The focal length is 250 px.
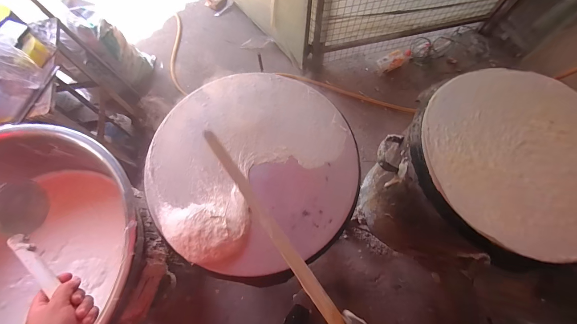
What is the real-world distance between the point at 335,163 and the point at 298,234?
14.5 cm

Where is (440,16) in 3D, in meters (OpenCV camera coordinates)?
(0.969, -0.927, 1.612)

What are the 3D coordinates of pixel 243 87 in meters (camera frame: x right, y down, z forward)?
(-0.092, -0.153, 0.519)

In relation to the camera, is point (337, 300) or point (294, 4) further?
point (294, 4)

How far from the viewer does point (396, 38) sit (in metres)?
1.630

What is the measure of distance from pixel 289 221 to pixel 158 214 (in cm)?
22.3

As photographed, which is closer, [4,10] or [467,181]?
[467,181]

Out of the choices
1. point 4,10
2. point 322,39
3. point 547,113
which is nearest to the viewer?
point 547,113

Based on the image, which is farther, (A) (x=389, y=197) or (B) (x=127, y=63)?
(B) (x=127, y=63)

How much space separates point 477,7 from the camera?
165.9 centimetres

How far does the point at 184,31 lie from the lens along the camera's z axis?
5.889 feet

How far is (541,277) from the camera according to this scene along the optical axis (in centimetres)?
66.1

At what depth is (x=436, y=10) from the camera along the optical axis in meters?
1.555

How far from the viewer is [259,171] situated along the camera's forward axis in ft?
1.488

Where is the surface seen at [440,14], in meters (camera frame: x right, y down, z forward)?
(0.962, -0.934, 1.596)

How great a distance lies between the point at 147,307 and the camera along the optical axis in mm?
643

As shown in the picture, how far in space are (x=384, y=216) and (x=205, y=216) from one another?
571mm

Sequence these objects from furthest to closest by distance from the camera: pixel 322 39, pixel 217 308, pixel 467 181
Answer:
pixel 322 39 > pixel 217 308 > pixel 467 181

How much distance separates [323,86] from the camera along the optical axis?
163.8 centimetres

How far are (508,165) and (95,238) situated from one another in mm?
949

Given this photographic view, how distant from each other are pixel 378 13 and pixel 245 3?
92.5 centimetres

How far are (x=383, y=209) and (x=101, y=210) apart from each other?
2.620 feet

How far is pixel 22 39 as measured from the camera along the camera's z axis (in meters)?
0.780
